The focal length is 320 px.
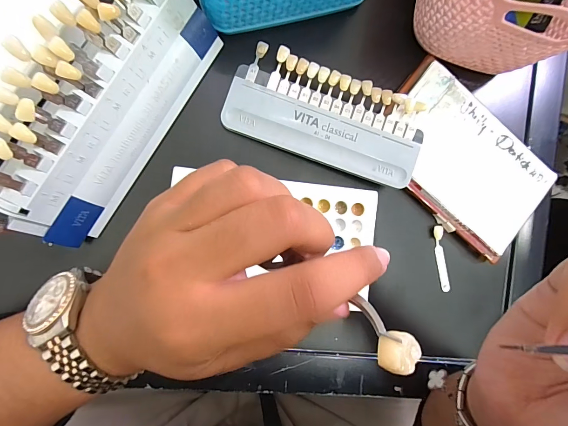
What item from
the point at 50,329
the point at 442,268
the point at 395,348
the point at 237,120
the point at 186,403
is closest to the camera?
the point at 395,348

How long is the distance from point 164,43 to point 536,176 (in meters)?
0.299

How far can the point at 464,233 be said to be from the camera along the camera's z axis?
10.06 inches

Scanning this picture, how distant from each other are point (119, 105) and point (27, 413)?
16.4cm

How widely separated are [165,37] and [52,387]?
197 millimetres

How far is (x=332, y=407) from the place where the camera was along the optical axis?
15.46 inches

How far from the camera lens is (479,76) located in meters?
0.273

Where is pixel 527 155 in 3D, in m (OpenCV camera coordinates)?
(0.200, -0.047, 0.257)

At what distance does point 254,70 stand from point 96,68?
0.103 meters

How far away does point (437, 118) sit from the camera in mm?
244

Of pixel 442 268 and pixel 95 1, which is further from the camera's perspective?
pixel 442 268

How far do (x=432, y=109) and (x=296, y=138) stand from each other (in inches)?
4.35

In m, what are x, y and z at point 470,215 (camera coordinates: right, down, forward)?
(0.151, 0.002, 0.253)

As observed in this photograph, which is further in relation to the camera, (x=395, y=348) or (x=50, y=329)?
(x=50, y=329)

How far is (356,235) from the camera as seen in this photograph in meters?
0.241

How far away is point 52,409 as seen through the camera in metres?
0.147

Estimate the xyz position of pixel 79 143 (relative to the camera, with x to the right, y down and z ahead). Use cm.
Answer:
(-11.9, -4.0, 18.4)

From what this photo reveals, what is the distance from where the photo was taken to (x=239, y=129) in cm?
23.0

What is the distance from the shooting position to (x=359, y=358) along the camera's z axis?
24.9 cm

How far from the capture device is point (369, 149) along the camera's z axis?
0.767 feet

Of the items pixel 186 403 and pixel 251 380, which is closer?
pixel 251 380

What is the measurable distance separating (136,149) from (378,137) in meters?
0.171

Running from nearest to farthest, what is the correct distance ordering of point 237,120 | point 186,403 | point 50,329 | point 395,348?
point 395,348, point 50,329, point 237,120, point 186,403
